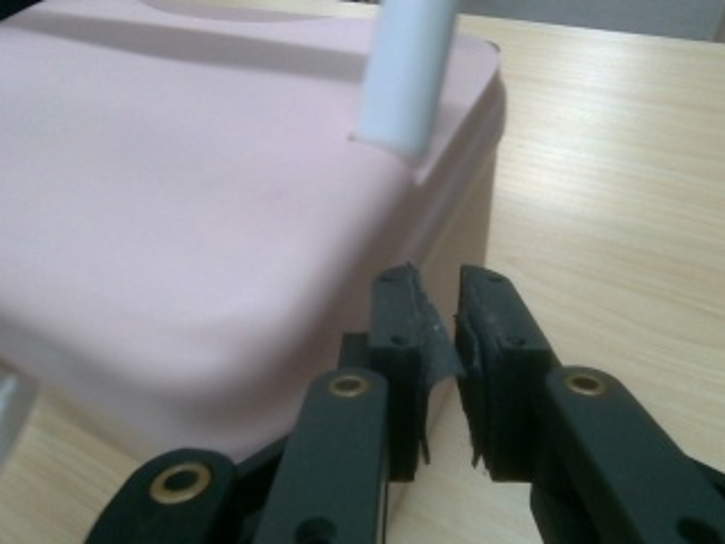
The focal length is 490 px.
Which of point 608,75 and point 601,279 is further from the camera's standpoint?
point 608,75

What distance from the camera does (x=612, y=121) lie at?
37.3cm

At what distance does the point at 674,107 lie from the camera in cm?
37.5

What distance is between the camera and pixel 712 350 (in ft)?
0.765

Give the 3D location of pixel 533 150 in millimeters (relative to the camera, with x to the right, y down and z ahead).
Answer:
(127, -90, 358)

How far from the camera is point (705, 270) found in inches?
10.46

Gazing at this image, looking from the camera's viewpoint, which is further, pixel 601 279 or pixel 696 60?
pixel 696 60

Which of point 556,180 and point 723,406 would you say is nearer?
point 723,406

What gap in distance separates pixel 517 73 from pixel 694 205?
20.8 centimetres

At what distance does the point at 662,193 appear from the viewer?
31.1cm

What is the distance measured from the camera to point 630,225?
295 mm

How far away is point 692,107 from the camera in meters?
0.372

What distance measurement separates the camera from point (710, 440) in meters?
0.206

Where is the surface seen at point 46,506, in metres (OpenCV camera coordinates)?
(-0.142, 0.106, 0.230)

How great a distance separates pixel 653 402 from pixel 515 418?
0.619ft

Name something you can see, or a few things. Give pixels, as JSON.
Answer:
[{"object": "box", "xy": [173, 193]}]

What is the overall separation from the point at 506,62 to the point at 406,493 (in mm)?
398

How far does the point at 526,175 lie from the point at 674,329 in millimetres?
144
